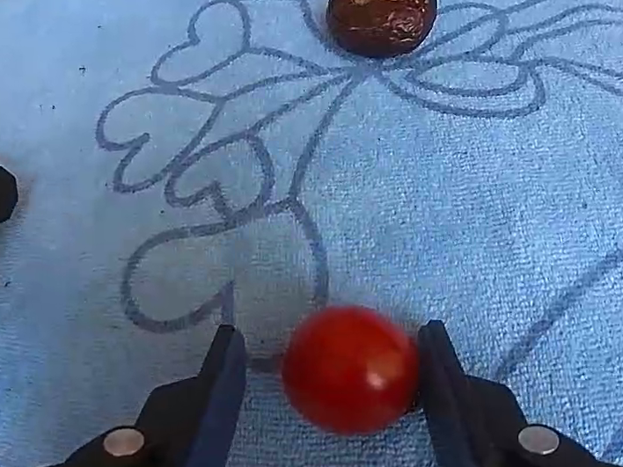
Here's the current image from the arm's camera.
Suppose someone stood far beyond both objects, looking straight back toward the camera. Which would be nearer to them, the cherry tomato at 347,364 or the dark brown round fruit at 381,10?
a. the cherry tomato b. the dark brown round fruit
b. the dark brown round fruit
Moving your eyes downward from the top of the picture, which do you hit first: the cherry tomato at 347,364 or the dark brown round fruit at 381,10?
a. the dark brown round fruit b. the cherry tomato
a. the dark brown round fruit
